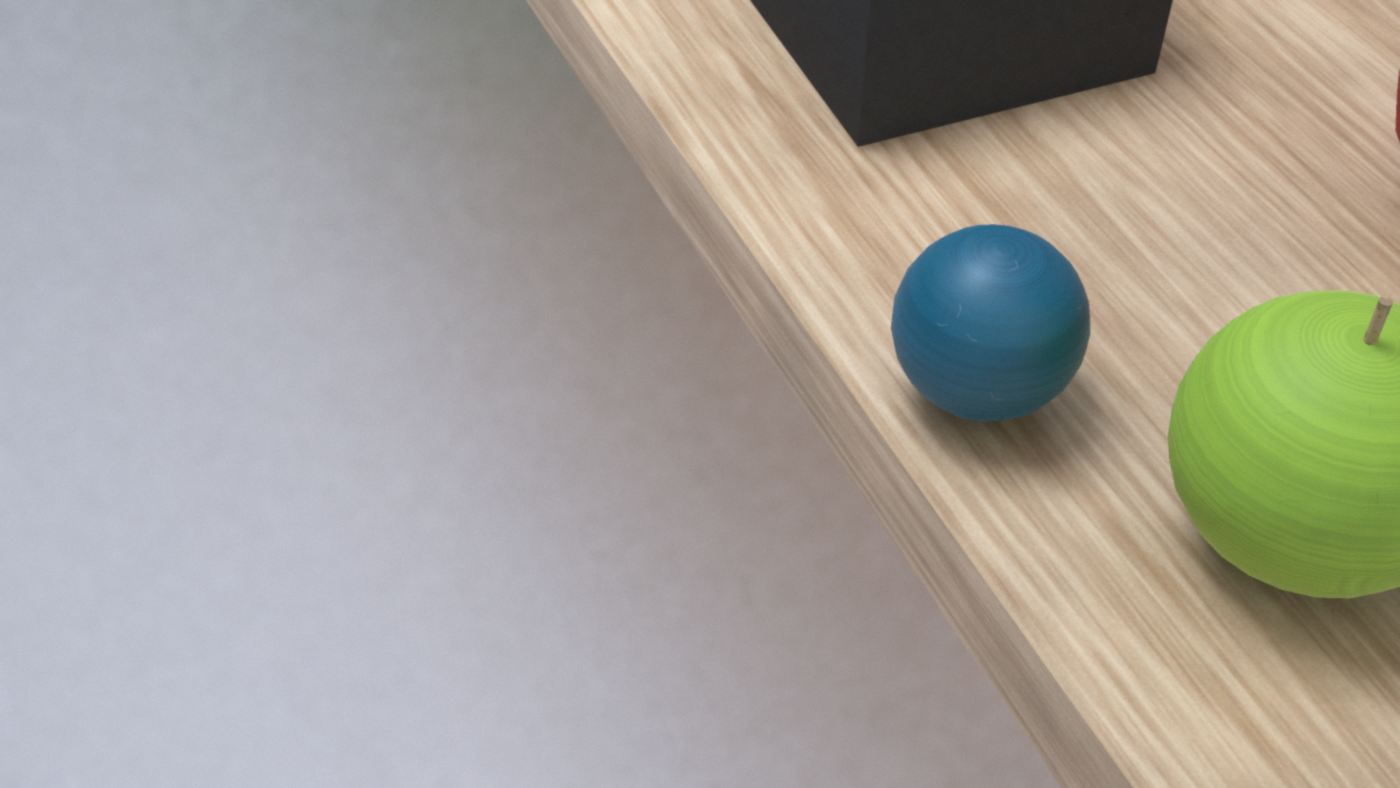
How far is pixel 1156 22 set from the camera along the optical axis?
45.6 cm

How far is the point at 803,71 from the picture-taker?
0.468 meters

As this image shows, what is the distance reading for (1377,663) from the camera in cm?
33.5

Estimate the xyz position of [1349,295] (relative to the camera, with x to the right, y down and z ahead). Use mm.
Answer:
(126, -19, 331)

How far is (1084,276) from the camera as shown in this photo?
413 millimetres

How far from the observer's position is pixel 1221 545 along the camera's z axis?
0.332m

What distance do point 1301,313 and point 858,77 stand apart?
14.7 cm

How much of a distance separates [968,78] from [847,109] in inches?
1.28

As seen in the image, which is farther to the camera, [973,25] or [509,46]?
[509,46]

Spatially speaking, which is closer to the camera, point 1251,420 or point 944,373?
point 1251,420

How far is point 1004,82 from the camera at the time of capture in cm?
45.0

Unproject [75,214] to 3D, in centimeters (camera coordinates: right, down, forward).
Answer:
(-50.5, -14.5, 137.6)

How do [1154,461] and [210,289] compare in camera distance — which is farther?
[210,289]

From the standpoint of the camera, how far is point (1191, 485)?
0.331 metres

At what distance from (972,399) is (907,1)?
11.5 cm

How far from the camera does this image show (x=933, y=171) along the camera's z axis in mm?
440

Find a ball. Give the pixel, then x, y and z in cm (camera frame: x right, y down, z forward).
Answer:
(991,322), at (6.0, -1.5, 34.9)

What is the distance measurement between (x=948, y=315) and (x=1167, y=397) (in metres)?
0.065
